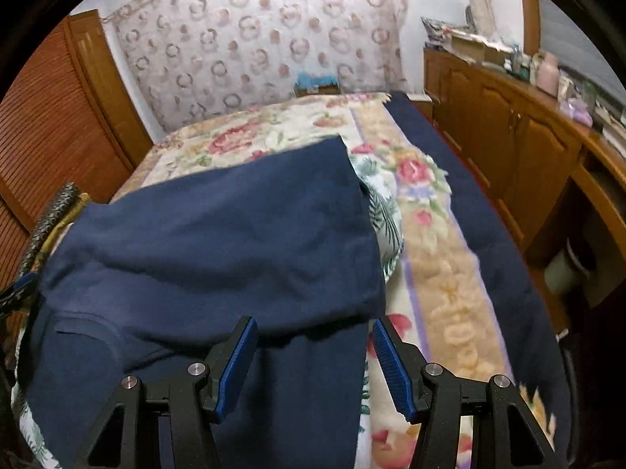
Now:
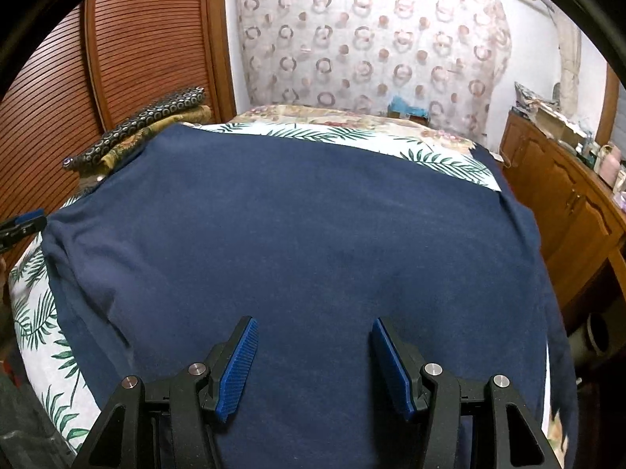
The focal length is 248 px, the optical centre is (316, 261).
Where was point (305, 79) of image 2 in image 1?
[206, 89]
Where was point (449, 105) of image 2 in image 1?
[357, 63]
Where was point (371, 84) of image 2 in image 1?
[271, 69]
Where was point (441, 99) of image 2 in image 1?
[347, 60]
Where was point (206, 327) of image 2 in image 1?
hidden
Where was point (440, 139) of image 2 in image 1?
[349, 104]
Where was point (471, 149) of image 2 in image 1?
[386, 103]
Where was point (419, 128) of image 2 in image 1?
[324, 100]
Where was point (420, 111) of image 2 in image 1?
[328, 79]
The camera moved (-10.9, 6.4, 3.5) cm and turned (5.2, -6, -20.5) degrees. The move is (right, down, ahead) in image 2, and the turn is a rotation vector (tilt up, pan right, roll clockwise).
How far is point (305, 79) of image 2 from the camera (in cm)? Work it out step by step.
In image 1: (206, 89)
Lens distortion: too large to triangulate
Estimated depth ≈ 162.9 cm
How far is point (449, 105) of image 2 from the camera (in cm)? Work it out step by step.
In image 1: (357, 63)
Lens distortion: too large to triangulate
Estimated depth ≈ 143.4 cm
